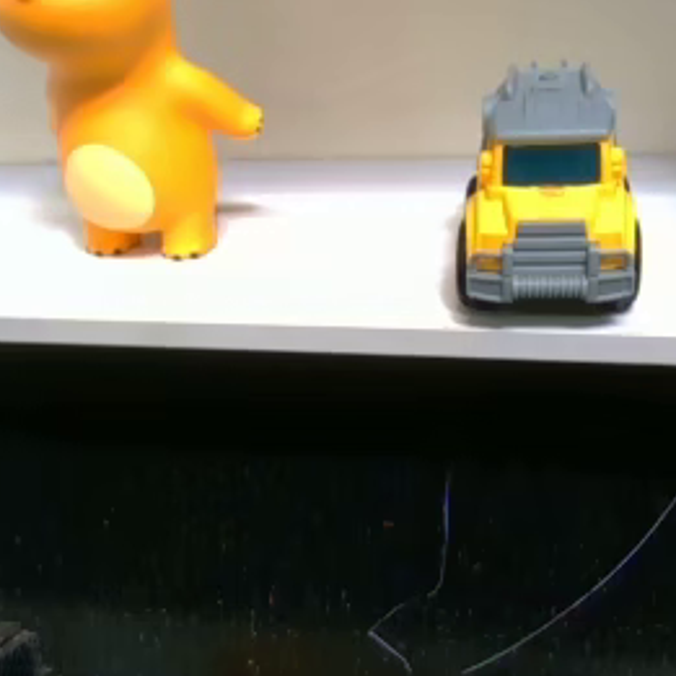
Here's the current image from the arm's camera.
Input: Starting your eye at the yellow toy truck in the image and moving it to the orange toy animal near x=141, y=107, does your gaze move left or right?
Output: left
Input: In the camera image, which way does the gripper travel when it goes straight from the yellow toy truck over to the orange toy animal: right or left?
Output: left
